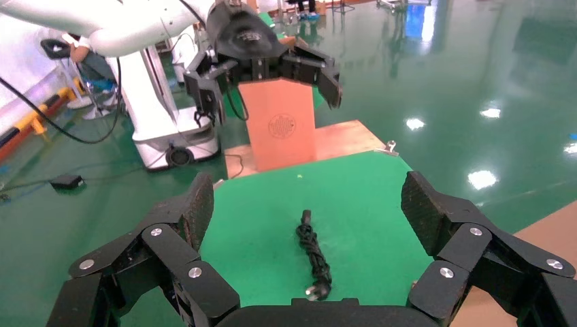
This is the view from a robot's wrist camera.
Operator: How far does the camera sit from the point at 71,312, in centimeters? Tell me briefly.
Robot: About 7.1 centimetres.
